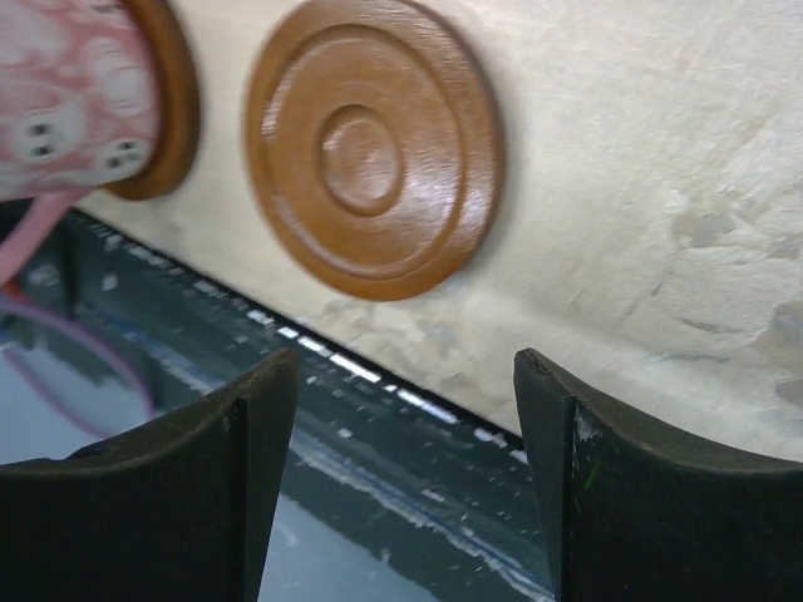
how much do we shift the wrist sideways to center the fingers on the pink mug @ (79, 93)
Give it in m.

left 0.122 meters

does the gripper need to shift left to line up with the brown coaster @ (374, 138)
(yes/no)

yes

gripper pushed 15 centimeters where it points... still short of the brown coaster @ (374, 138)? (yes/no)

no

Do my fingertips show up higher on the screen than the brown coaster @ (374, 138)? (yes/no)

no

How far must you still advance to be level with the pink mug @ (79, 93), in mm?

~95 millimeters

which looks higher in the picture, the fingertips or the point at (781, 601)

the fingertips

